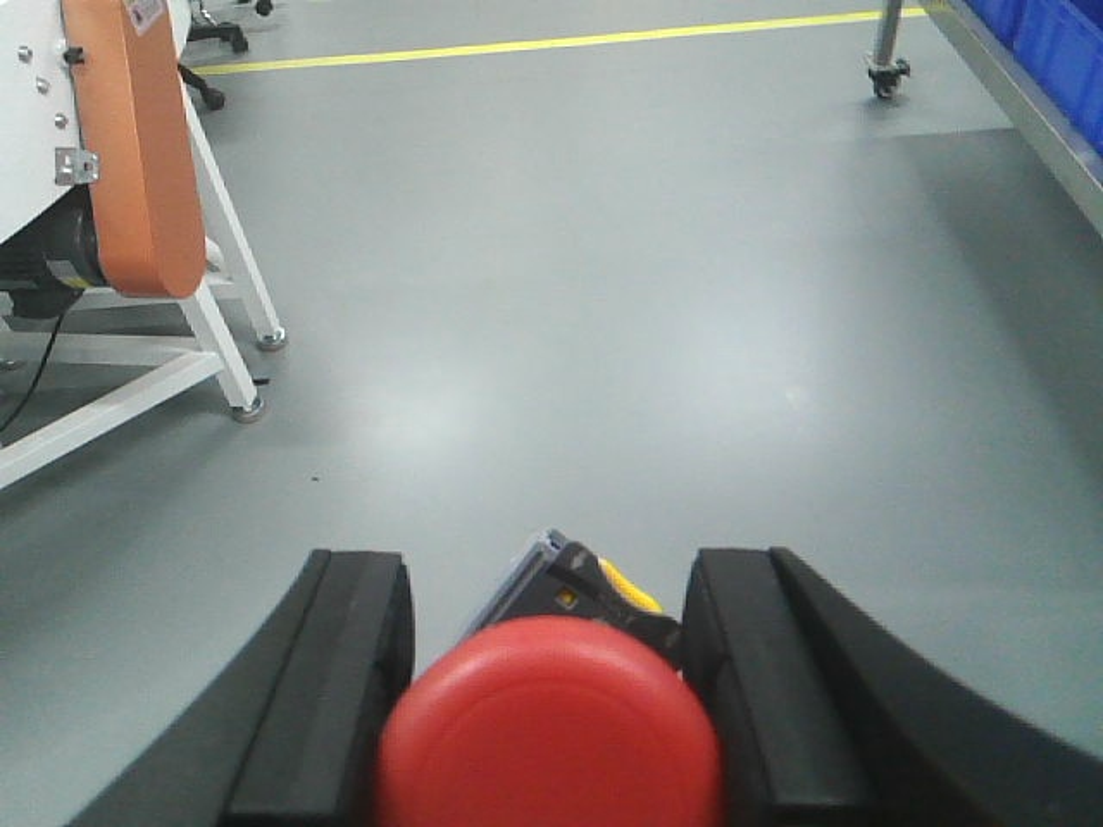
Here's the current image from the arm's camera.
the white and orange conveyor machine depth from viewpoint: 114.2 cm.
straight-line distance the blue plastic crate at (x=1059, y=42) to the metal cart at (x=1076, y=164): 25.8 cm.
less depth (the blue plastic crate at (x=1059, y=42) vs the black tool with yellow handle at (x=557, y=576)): The black tool with yellow handle.
